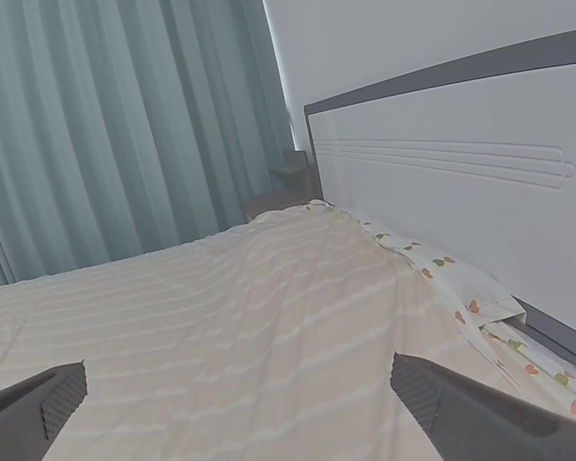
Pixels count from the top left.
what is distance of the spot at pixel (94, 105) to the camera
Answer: 133.8 cm
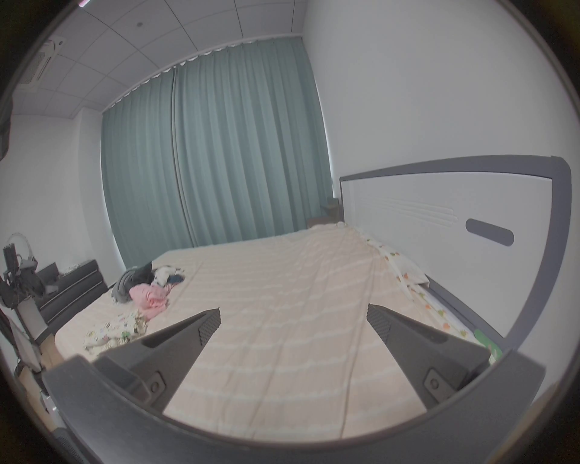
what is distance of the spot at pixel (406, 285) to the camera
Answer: 42.8 cm
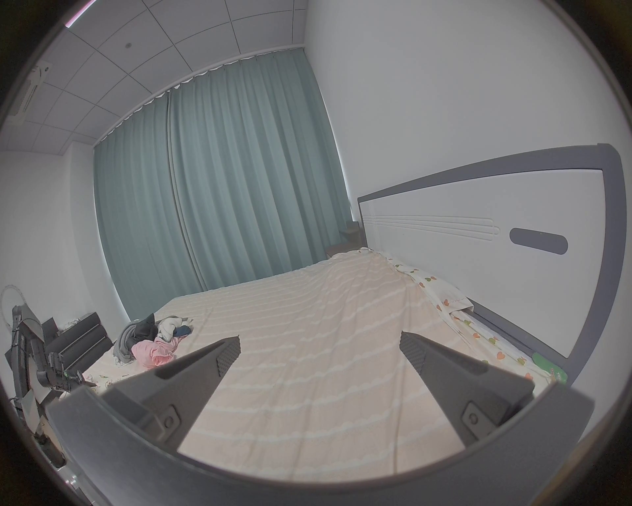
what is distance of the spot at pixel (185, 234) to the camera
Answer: 153.4 cm
